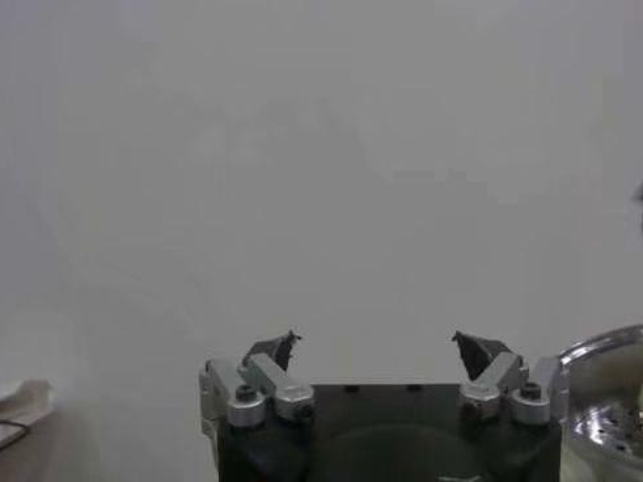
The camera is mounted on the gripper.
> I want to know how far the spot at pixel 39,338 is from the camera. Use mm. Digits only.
661
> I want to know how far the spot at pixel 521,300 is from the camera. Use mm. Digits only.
616
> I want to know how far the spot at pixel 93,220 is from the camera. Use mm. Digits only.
648
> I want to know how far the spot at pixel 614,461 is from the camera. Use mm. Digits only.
264
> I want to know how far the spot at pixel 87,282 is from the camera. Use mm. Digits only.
653
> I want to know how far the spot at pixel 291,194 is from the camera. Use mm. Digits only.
631
